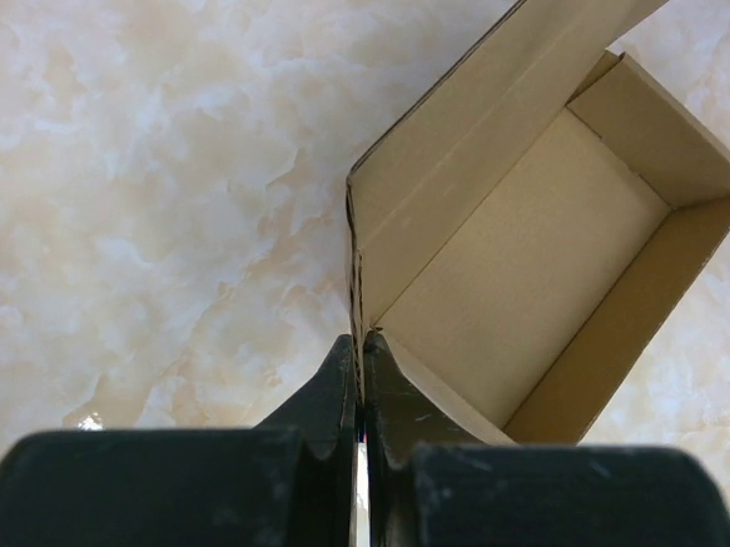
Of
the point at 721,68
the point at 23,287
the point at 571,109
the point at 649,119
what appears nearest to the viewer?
the point at 23,287

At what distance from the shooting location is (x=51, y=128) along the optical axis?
235mm

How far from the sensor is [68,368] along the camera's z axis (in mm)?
229

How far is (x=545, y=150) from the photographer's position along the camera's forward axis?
0.905 ft

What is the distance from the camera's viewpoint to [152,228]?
0.240 meters

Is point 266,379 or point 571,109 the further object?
point 571,109

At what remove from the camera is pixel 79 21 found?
24.0cm

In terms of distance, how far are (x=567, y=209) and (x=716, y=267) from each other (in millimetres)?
108

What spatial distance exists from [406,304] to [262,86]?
136 mm

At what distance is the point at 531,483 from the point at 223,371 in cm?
22.8

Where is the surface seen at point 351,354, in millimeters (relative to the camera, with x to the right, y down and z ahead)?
(-3, 21, 123)

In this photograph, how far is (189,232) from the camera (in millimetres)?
243

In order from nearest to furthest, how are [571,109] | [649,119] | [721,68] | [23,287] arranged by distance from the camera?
1. [23,287]
2. [649,119]
3. [571,109]
4. [721,68]

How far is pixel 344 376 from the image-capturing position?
107 mm

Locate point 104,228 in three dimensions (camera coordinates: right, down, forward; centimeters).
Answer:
(-12.7, -2.2, 23.6)

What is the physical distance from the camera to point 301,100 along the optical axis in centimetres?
25.8

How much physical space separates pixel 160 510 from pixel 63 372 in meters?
0.240

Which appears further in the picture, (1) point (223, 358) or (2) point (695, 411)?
(2) point (695, 411)

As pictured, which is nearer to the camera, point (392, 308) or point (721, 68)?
point (392, 308)

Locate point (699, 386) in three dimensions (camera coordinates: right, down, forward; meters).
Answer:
(0.200, 0.067, 0.290)

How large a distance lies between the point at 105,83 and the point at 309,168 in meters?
0.108

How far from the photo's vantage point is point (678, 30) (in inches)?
11.92

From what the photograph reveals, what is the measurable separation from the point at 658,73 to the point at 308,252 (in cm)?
23.9
